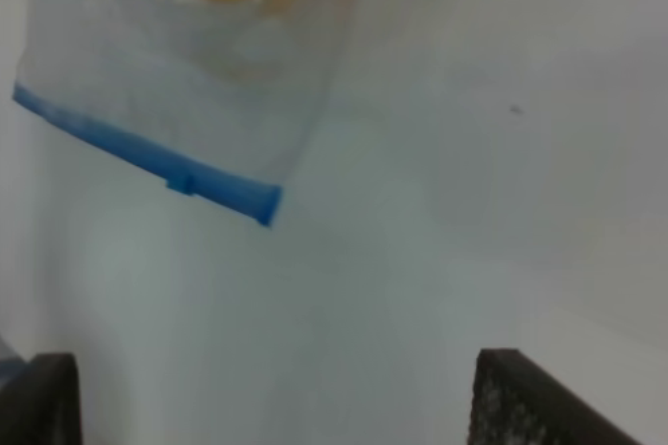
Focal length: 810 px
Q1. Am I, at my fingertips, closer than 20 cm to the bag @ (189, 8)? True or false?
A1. false

